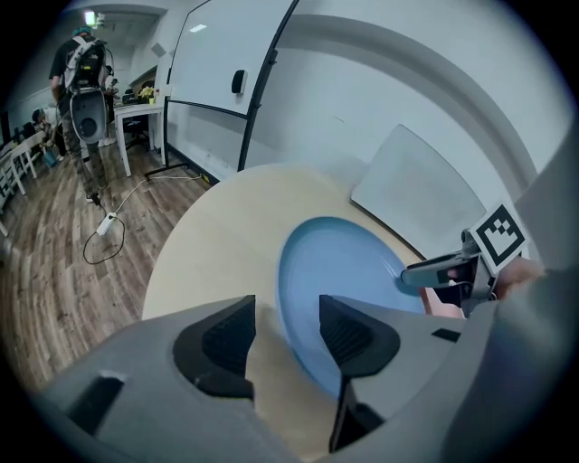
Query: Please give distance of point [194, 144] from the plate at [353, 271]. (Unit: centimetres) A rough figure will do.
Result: 183 cm.
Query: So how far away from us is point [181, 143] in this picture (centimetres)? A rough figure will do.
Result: 133 cm.
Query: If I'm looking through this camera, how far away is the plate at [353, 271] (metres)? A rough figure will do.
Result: 0.16 m.
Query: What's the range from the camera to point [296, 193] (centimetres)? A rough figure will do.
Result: 32 cm.
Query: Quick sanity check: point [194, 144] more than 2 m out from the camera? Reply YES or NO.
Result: NO.
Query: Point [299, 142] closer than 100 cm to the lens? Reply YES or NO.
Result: YES.
